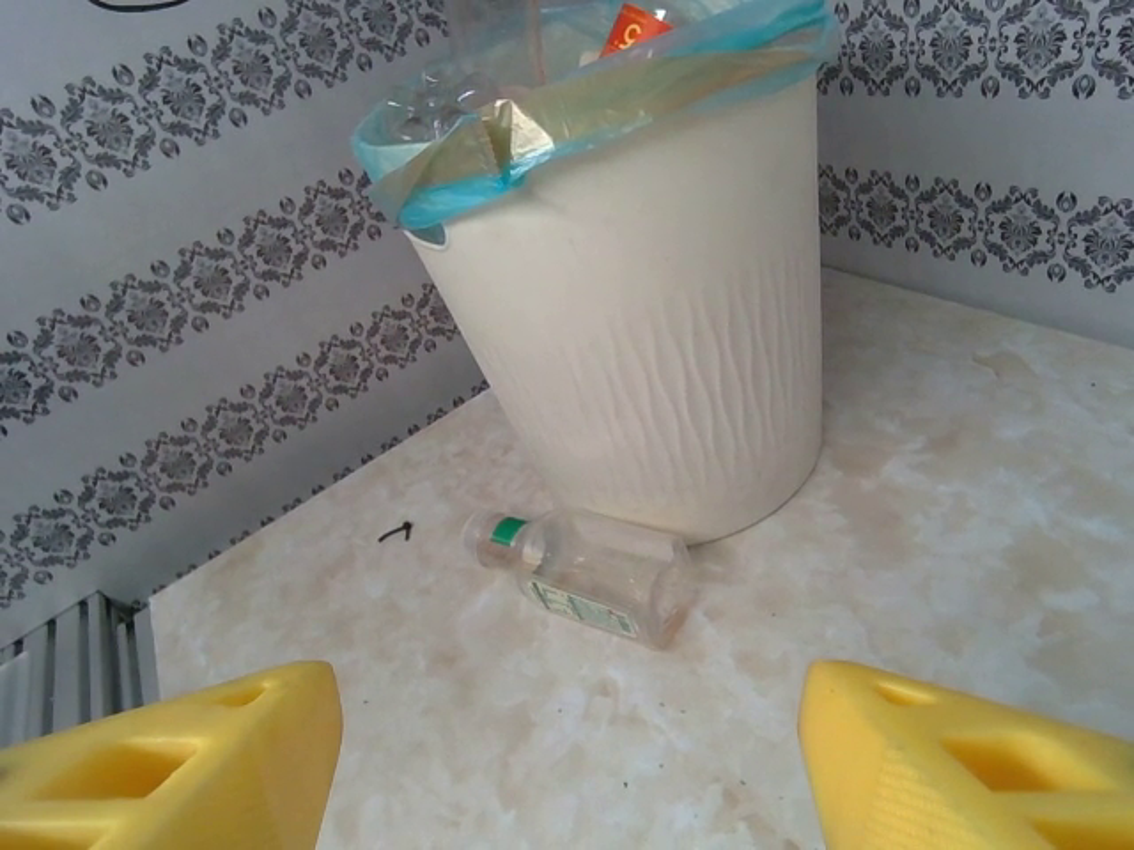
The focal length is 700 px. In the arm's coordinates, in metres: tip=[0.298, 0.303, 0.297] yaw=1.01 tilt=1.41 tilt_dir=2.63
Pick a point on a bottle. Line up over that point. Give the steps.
Bottle: at (608, 574)
Where the gripper would land: below the picture
Offset right in the picture ≈ -0.045 m
Offset up in the picture ≈ 0.236 m
Picture right, in the arm's axes = (cos(yaw), sin(yaw)) = (cos(1.01), sin(1.01)) = (0.532, 0.847)
Picture up, in the arm's axes = (-sin(yaw), cos(yaw)) = (-0.847, 0.532)
Move = offset right × picture right + offset up × picture up = -0.045 × (0.532, 0.847) + 0.236 × (-0.847, 0.532) = (-0.224, 0.087) m
New position = tip + move = (0.298, 0.303) + (-0.224, 0.087) = (0.074, 0.390) m
Distance to move = √((-0.224)² + 0.087²) = 0.240 m
Lined up to begin with (within 0.02 m)? 0.240 ≥ 0.02, so no
